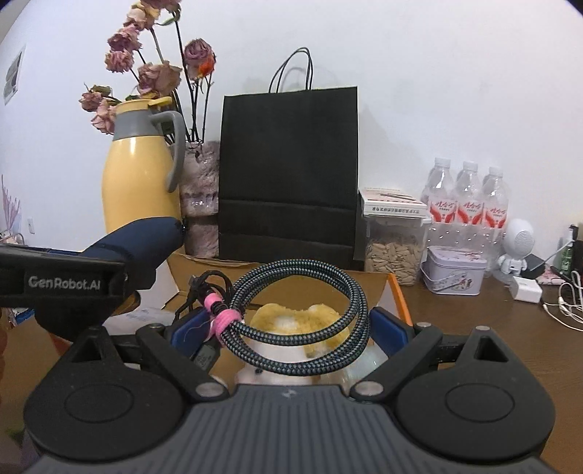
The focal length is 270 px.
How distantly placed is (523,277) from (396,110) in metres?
0.44

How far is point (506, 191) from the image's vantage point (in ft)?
1.33

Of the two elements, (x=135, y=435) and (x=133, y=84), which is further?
(x=133, y=84)

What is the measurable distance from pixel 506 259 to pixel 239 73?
2.297ft

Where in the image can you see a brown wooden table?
(516, 322)

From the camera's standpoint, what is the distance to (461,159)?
449 millimetres

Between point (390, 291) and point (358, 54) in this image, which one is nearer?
point (390, 291)

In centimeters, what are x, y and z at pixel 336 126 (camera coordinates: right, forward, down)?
(7.2, 39.5, -18.4)

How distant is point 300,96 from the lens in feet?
1.33

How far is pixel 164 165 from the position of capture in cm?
37.9

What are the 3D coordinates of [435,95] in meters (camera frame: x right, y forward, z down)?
(0.286, 0.425, -0.293)

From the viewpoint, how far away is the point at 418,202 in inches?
14.89

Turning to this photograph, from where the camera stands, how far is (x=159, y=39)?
0.52 meters

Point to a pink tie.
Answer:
(222, 319)

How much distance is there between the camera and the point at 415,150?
0.47m

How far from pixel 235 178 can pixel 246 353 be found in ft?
1.35

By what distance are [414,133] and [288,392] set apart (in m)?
0.54

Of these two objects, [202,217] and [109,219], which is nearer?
[109,219]

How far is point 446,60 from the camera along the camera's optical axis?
0.39 meters
